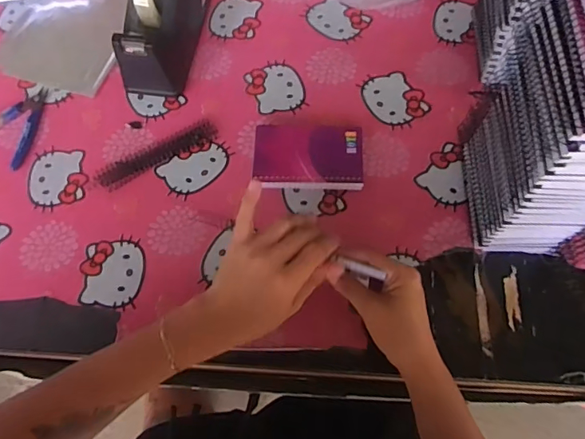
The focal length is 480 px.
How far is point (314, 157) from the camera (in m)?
0.570
